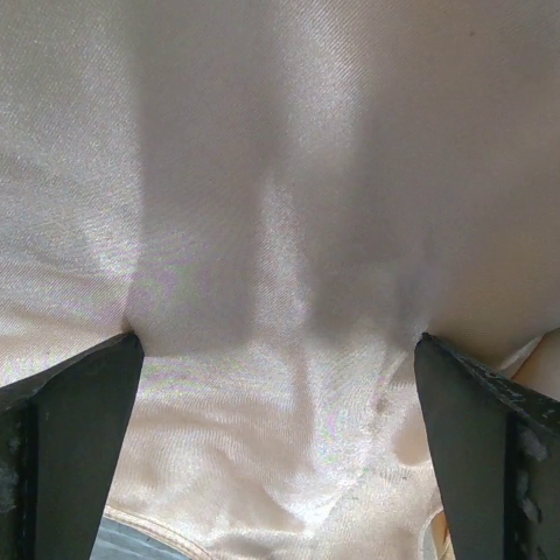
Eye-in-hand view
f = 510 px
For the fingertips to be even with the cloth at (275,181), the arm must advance 12 millimeters.
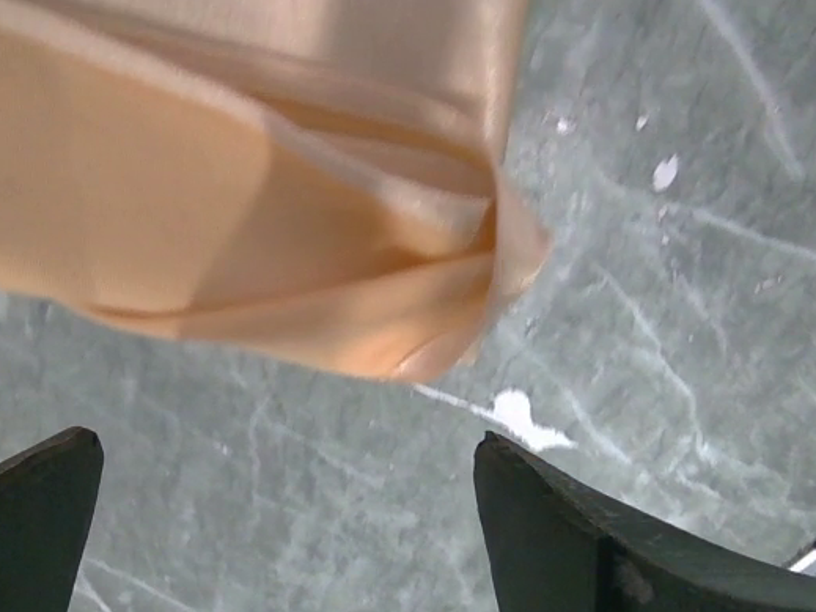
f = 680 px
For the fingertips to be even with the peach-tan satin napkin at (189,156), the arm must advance 60 millimeters.
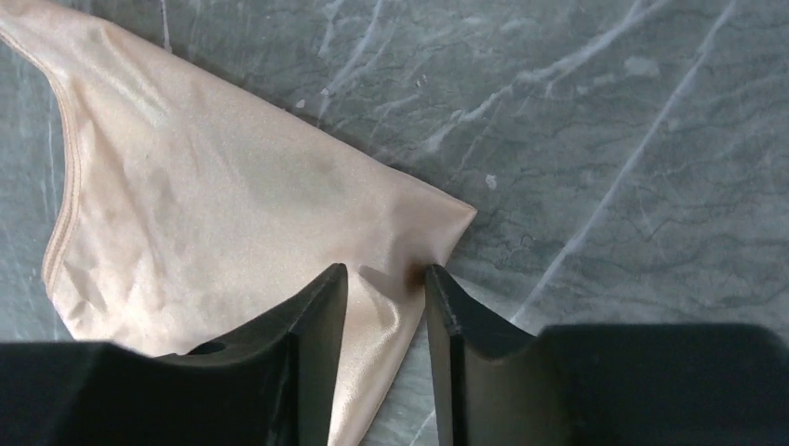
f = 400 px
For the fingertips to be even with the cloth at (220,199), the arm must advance 52 millimeters.
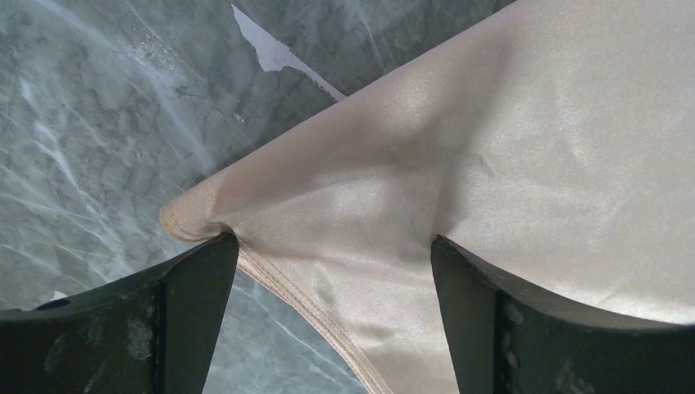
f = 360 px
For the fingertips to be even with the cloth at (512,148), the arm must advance 10 millimeters.
